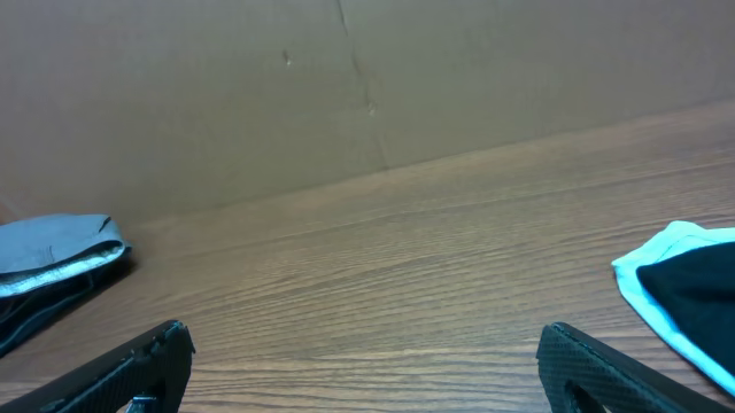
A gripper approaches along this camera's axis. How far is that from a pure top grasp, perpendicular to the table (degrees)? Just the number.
62
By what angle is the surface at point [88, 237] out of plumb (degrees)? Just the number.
78
